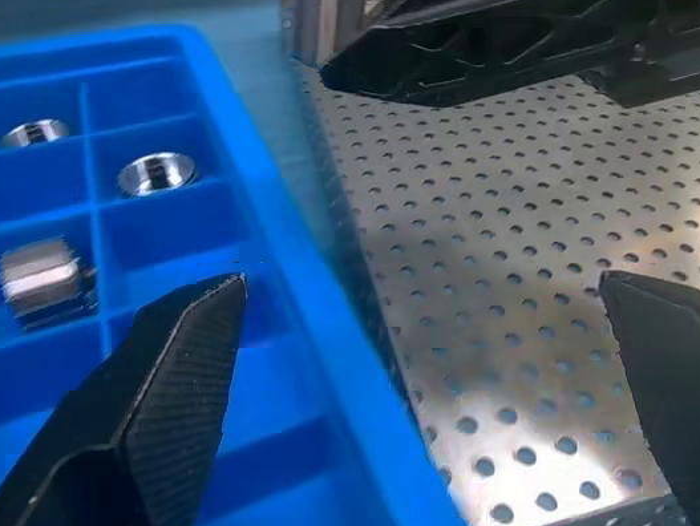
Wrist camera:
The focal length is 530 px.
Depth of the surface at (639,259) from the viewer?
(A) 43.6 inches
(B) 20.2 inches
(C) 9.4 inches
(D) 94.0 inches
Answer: C
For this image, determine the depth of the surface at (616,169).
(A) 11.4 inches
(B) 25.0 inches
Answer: A
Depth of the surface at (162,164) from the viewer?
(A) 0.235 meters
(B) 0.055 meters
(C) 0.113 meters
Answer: A
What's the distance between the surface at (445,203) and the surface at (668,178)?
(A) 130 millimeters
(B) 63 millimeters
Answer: A
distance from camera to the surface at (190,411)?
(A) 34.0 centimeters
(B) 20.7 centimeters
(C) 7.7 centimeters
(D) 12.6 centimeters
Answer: C
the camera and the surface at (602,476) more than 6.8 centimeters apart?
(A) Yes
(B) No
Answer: A
